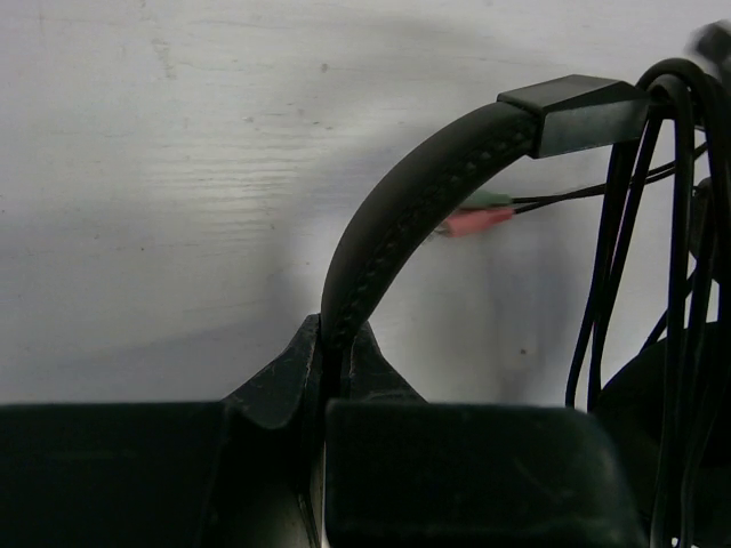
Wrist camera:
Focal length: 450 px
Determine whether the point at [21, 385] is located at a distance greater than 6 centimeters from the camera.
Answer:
yes
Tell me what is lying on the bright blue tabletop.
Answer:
The surface is white, not blue.
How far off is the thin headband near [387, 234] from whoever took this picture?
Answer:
Somewhere near 10.3 centimeters.
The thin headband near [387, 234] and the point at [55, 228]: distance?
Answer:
Best guess: 10.7 centimeters.
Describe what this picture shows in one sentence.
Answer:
A black headband, which looks like part of a headset, is seen above dark gripper jaws, with black cables and red and green clips on a scuffed white surface.
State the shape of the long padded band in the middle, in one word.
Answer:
Curved
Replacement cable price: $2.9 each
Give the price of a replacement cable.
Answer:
A replacement cable costs $2.9.
